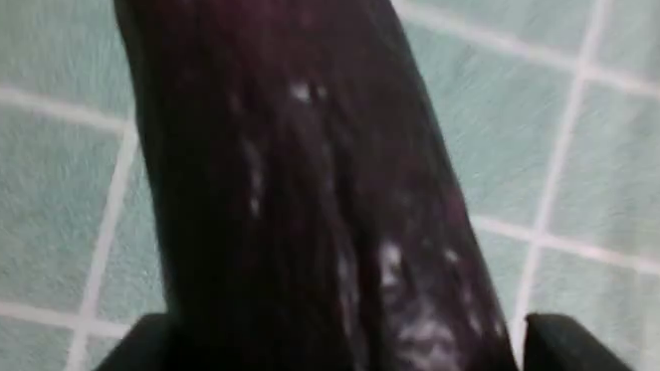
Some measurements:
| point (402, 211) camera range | 98 mm |
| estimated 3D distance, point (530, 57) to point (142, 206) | 92 mm |
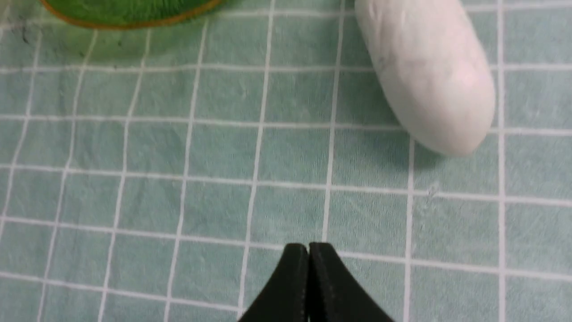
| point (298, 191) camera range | 251 mm |
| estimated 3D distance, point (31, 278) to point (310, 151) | 215 mm |
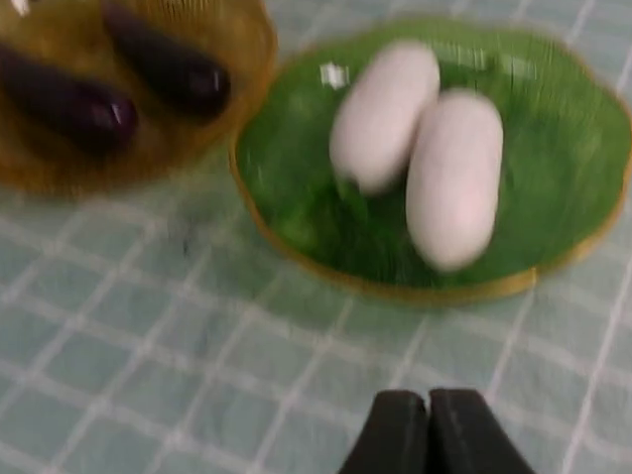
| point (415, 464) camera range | 94 mm |
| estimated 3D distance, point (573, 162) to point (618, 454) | 207 mm |
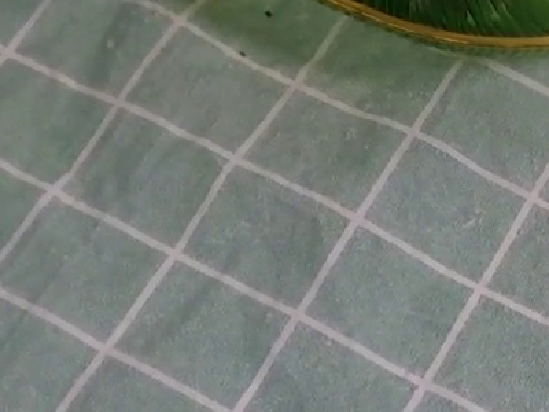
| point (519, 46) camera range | 417 mm |
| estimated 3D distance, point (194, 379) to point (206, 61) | 123 mm |
